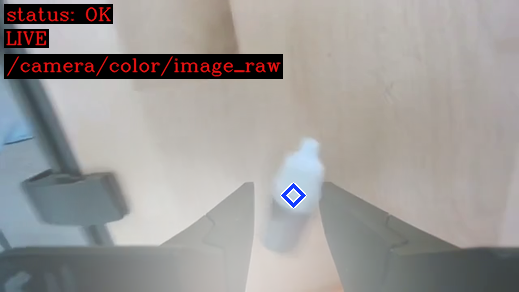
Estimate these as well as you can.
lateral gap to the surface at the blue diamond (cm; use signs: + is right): 0.3
